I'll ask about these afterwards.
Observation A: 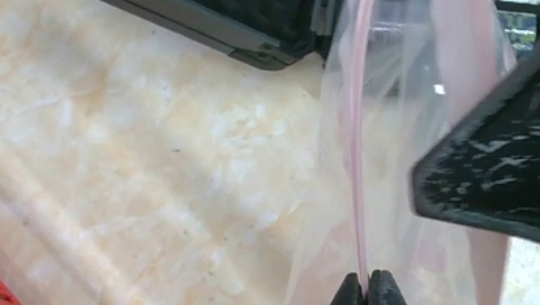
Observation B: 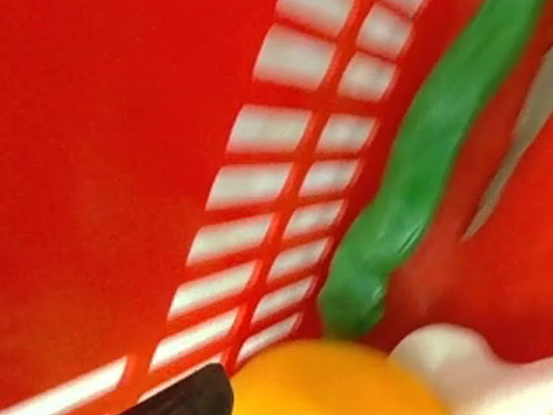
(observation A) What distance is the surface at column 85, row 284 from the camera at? 18in
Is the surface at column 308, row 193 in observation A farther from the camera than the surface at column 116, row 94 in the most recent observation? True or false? True
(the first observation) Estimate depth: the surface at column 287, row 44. 16in
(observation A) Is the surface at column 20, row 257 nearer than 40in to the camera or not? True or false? True
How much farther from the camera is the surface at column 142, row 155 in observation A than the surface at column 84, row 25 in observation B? 14in
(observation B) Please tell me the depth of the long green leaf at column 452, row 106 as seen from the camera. 10in
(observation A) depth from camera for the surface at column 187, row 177 18in
